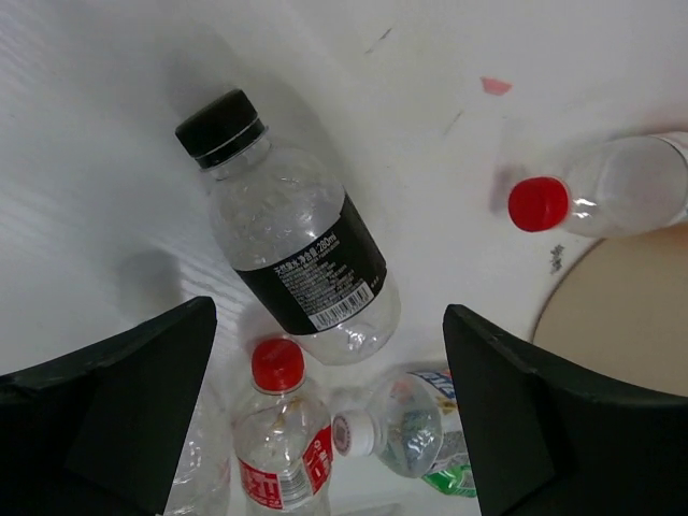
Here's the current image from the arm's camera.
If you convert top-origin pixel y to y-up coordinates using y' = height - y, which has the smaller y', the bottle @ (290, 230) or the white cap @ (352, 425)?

the white cap

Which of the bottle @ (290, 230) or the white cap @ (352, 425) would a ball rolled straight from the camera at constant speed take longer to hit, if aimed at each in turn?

the white cap

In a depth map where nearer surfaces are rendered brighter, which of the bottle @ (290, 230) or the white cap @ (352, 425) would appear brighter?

the bottle

